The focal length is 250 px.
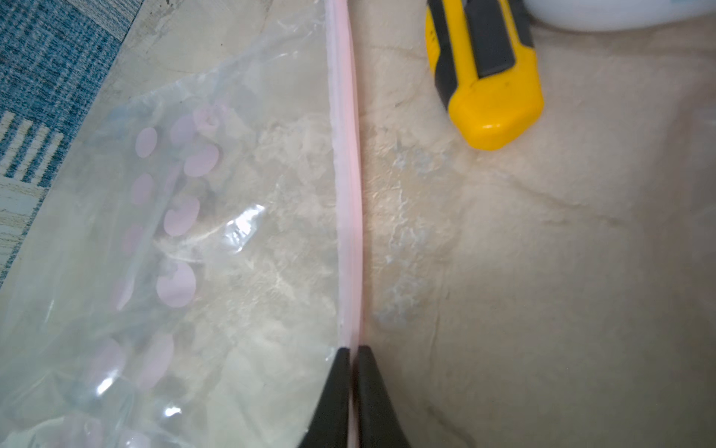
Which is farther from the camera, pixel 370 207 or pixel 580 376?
pixel 370 207

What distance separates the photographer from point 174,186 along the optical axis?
18.6cm

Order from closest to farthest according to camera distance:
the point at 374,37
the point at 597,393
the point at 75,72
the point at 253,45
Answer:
the point at 597,393 → the point at 374,37 → the point at 253,45 → the point at 75,72

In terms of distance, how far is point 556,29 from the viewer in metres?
0.106

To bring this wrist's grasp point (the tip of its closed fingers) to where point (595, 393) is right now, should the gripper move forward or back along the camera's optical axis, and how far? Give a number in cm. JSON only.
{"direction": "back", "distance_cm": 1.9}

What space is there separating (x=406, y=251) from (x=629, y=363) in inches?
2.90

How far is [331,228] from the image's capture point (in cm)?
12.5

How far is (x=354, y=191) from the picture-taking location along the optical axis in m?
0.122

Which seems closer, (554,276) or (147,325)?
(554,276)

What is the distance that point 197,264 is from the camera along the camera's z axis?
0.155 metres

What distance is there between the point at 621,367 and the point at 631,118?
78mm

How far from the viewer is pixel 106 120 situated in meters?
0.272

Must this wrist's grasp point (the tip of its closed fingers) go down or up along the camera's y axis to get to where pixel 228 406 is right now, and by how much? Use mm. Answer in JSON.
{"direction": "down", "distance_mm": 34}

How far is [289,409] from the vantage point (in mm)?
112

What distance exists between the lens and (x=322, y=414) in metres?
0.064

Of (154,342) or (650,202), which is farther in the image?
(154,342)

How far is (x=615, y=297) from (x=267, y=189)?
15.6 centimetres

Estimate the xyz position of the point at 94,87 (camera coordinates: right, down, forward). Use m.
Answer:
(-0.354, -0.171, 0.342)

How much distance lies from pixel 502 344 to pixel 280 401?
0.317 ft

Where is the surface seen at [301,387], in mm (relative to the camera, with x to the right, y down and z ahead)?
(-23, 69, 112)

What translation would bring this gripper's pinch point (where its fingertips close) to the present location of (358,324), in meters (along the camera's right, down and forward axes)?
(0.002, -0.010, 0.012)

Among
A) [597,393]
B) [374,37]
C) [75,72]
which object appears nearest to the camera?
[597,393]

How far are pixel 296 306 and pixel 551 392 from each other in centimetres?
10.1

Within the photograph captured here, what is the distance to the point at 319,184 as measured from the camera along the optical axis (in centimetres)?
13.4

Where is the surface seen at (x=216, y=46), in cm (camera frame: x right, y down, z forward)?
(-12.0, -14.3, 21.8)

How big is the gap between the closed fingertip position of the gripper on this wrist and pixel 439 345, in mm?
33

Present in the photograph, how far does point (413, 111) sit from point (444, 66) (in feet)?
0.086
